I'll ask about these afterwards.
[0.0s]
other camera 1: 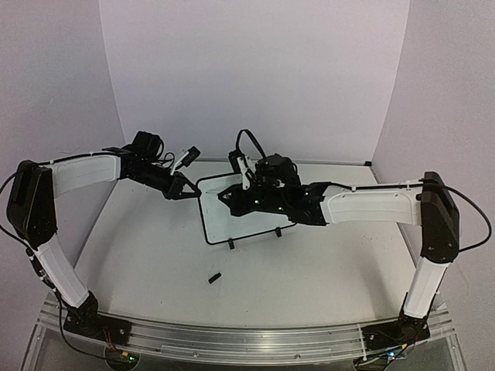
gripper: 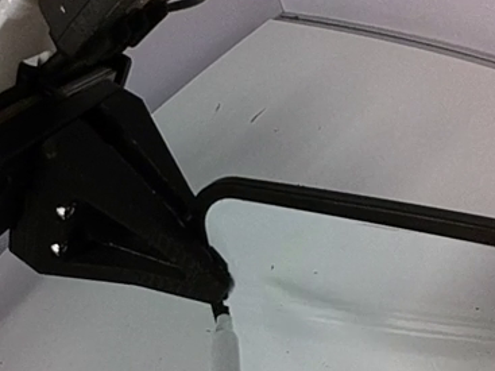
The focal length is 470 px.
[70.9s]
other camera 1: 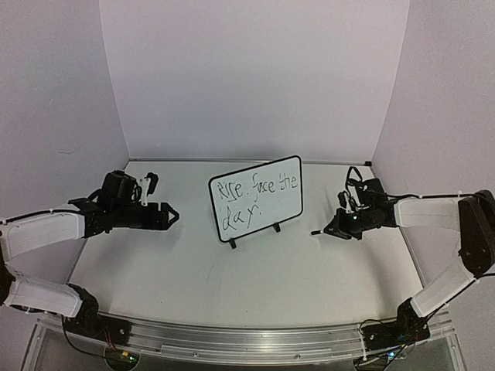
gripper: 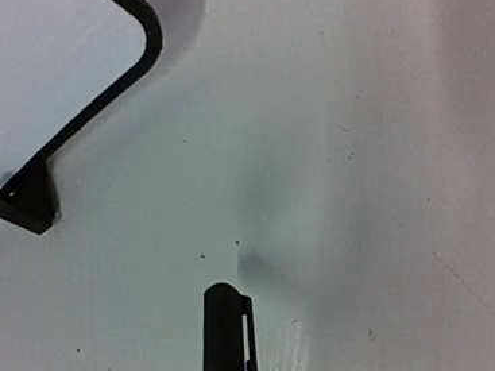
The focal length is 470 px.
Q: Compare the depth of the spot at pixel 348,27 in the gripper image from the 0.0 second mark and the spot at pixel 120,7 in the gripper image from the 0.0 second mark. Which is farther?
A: spot at pixel 348,27 in the gripper image from the 0.0 second mark
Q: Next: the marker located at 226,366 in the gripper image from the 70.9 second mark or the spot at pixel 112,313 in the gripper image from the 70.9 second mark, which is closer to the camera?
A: marker located at 226,366 in the gripper image from the 70.9 second mark
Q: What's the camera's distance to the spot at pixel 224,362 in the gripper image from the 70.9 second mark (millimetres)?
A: 110
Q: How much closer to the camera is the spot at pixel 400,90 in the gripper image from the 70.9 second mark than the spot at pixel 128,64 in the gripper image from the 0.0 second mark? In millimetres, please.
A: 57
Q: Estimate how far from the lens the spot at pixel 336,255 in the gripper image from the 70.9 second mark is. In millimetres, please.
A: 145
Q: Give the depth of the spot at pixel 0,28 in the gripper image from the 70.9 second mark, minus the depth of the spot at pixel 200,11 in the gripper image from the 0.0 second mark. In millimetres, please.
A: -507
